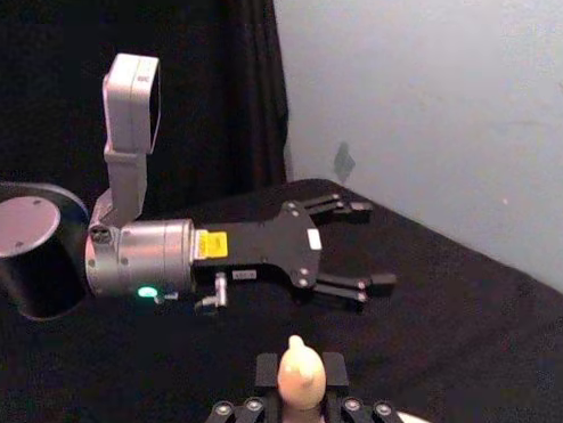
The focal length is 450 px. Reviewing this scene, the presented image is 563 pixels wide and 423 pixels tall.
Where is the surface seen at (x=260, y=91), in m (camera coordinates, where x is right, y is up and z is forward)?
(-0.043, 0.243, 0.918)

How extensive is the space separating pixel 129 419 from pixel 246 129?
0.684 m

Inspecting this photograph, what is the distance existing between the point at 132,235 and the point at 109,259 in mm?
24

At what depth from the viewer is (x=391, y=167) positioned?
0.690m

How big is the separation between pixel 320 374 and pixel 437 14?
51.9cm

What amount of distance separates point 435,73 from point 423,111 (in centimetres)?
5.3

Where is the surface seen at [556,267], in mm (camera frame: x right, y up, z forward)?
(295, -60, 477)

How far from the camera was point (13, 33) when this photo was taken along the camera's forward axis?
2.403ft

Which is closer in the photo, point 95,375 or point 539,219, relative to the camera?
point 95,375

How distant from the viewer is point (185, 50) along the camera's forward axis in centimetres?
86.8

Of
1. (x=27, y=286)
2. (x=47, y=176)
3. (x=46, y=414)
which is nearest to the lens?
(x=27, y=286)

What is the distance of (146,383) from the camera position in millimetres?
392

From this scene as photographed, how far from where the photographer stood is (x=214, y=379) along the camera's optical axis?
39.5 cm

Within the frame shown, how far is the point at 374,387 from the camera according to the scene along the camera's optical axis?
37.1cm

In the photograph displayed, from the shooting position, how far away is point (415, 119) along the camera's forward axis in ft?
2.018

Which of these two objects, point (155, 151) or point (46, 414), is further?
point (155, 151)

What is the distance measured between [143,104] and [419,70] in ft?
1.492

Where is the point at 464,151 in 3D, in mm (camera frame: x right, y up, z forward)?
(224, 74, 553)

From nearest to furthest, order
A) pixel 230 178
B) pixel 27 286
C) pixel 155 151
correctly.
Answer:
1. pixel 27 286
2. pixel 155 151
3. pixel 230 178

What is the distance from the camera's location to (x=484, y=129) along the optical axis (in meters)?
0.518

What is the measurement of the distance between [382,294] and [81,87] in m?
0.701

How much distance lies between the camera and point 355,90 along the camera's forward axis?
72.1 centimetres

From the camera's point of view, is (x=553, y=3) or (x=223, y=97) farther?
(x=223, y=97)
